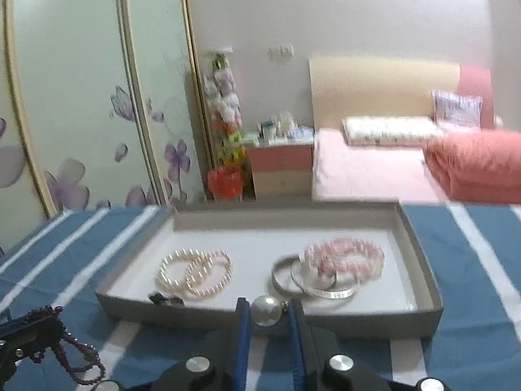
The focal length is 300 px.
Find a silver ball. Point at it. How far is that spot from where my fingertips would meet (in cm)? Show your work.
Where the fingertips would meet: at (271, 316), depth ~ 12.9 cm
Silver ball: at (266, 308), depth ~ 12.4 cm
Forward = object depth - fingertip depth = 12.4 - 12.9 = -0.5 cm
Right of the fingertips ~ -0.2 cm
Down from the fingertips ~ -0.5 cm
Distance = sqrt(forward**2 + right**2 + down**2) = sqrt((-0.5)**2 + (-0.2)**2 + (-0.5)**2) = 0.7 cm
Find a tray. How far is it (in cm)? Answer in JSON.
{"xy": [266, 236], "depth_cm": 39.0}
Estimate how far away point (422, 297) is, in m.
0.247
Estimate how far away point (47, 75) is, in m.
0.796
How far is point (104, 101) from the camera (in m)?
1.172
